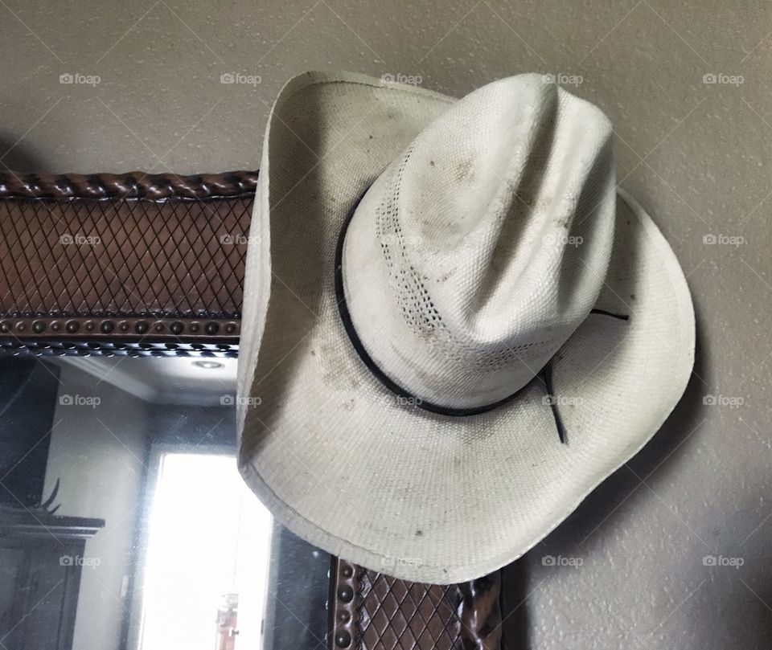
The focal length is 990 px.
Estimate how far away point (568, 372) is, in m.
0.704
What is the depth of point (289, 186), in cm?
66.5
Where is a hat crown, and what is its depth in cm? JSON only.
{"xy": [484, 243], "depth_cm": 56.8}
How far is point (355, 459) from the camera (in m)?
0.636
